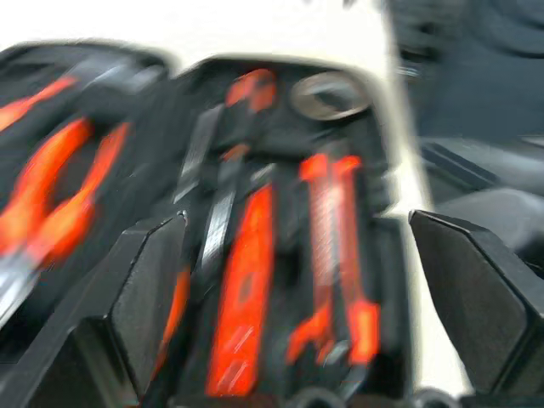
how far apart the surface at <476, 297> and the surface at <516, 219>
Answer in m. No need to be exact. Answer: 0.35m.
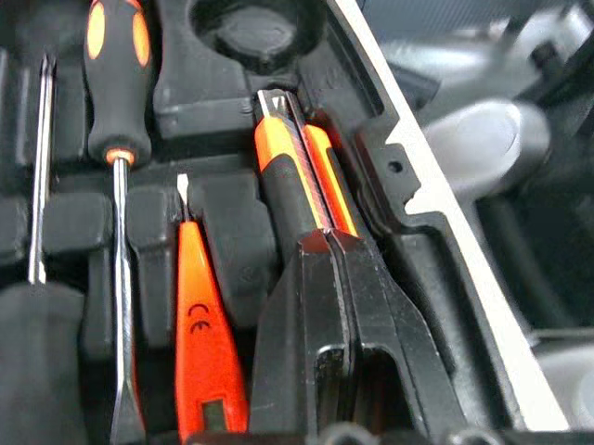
how far apart the surface at <406, 183> and the surface at <21, 230>
Answer in m. No need to be exact. Answer: 0.12m.
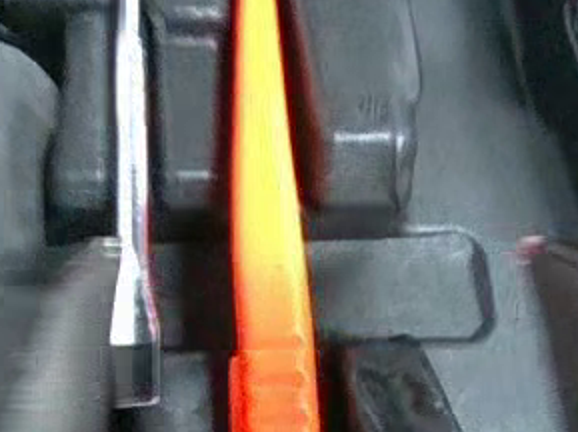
how far apart the surface at <165, 267> and the surface at <531, 161>
Answer in m. No need to be exact. Answer: 0.07m.
